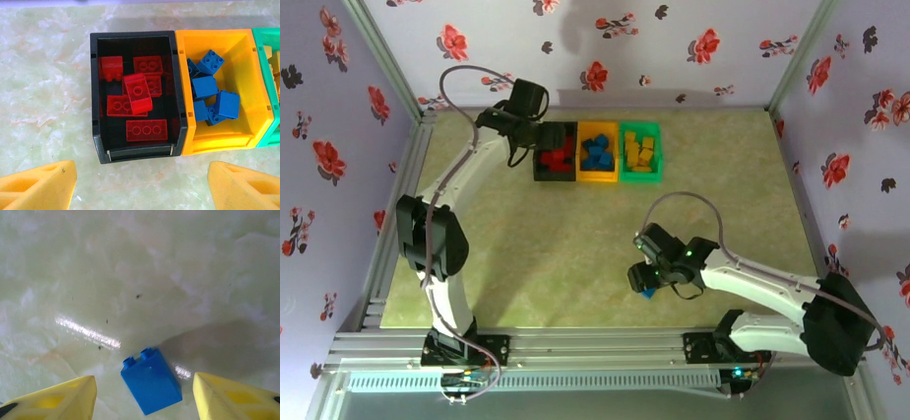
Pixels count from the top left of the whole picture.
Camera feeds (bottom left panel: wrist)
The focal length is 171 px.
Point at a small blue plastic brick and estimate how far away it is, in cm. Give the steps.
Location: (151, 387)
Opposite edges: (137, 358), (166, 407)
Apparent size = √((166 - 137)² + (407 - 358)²) = 57 px
Physical size ≈ 4.1 cm
Distance = focal length × physical size / apparent size = 171 × 4.1 / 57 = 12.3 cm
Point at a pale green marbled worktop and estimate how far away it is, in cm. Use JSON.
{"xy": [131, 275], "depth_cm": 13.0}
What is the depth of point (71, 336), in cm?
14.6
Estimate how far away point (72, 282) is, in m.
0.139
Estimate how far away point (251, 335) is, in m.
0.121
